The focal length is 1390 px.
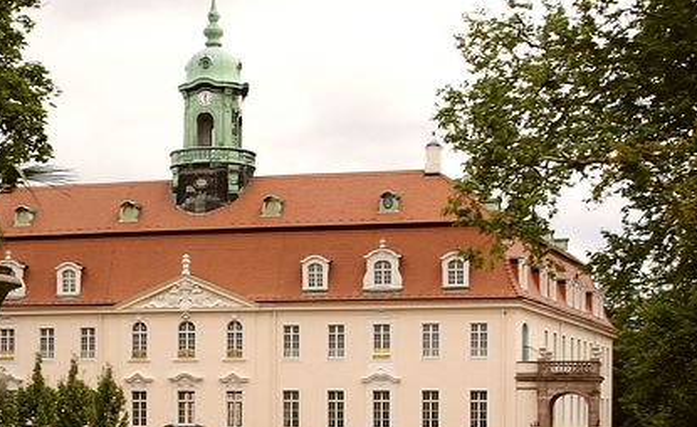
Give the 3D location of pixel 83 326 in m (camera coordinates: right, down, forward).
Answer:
(-11.45, 4.90, 59.10)

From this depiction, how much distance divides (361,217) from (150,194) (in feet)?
34.0

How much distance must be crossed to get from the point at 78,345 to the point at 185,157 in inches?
373

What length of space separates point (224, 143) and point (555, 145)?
41750 millimetres

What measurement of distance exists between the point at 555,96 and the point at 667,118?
1.60 meters

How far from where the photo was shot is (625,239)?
20500mm

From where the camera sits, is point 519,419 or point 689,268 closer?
point 689,268

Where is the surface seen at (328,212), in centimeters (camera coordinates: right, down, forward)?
(-86, -2, 5822)

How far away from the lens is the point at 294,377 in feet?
187

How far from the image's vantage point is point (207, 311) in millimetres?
57308

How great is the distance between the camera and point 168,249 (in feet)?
193

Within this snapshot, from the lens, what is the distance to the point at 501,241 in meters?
21.5

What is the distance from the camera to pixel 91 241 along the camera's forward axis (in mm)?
60107

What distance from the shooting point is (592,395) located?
181 ft

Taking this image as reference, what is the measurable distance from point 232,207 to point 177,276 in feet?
14.0

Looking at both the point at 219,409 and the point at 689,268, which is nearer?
the point at 689,268

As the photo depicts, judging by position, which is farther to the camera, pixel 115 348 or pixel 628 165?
pixel 115 348

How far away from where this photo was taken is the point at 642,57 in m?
20.0

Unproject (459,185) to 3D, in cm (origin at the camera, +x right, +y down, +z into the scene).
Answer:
(164, -41, 2131)

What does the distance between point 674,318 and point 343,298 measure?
35.2 m

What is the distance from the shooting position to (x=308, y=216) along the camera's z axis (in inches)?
2304
